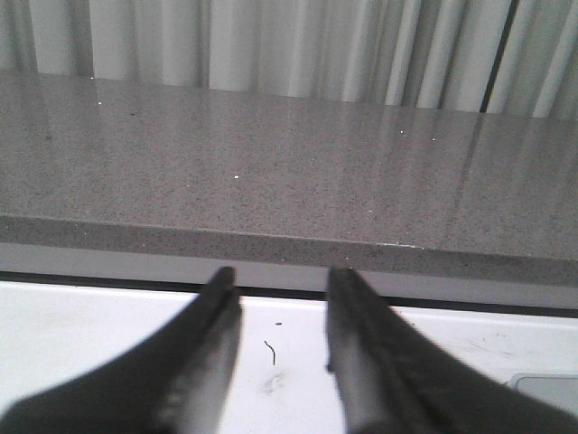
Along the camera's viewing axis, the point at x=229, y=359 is 102 millimetres out.
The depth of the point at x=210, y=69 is 1078 millimetres.
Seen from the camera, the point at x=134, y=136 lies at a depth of 762 millimetres.
